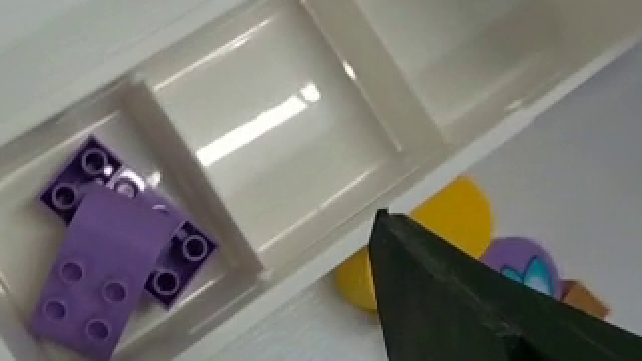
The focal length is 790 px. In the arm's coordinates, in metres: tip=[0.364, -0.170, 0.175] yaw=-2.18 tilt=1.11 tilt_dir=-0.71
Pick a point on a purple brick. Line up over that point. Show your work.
Purple brick: pixel (113, 243)
Going straight down, the gripper lands at: (116, 267)
Offset right in the image ≈ -0.001 m
Offset up in the image ≈ 0.009 m
Image right, in the arm's axes = (cos(yaw), sin(yaw)) = (cos(-2.18), sin(-2.18)) = (-0.572, -0.820)
Image up, in the arm's axes = (-sin(yaw), cos(yaw)) = (0.820, -0.572)
Move = offset right · image right + offset up · image up = -0.001 · (-0.572, -0.820) + 0.009 · (0.820, -0.572) = (0.008, -0.004) m
Target = tip + move = (0.364, -0.170) + (0.008, -0.004) = (0.372, -0.174) m
Distance to move = √(0.008² + (-0.004)²) = 0.009 m
Lined up already (within 0.02 m)? 0.009 < 0.02, so yes
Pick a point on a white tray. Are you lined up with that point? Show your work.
White tray: pixel (354, 77)
Going straight down, the gripper lands at: (116, 267)
Offset right in the image ≈ 0.102 m
Offset up in the image ≈ 0.082 m
Image right, in the arm's axes = (cos(yaw), sin(yaw)) = (cos(-2.18), sin(-2.18)) = (-0.572, -0.820)
Image up, in the arm's axes = (-sin(yaw), cos(yaw)) = (0.820, -0.572)
Move = offset right · image right + offset up · image up = 0.102 · (-0.572, -0.820) + 0.082 · (0.820, -0.572) = (0.009, -0.131) m
Target = tip + move = (0.364, -0.170) + (0.009, -0.131) = (0.373, -0.301) m
Distance to move = √(0.009² + (-0.131)²) = 0.131 m
Lined up (within 0.02 m)? 0.131 ≥ 0.02, so no
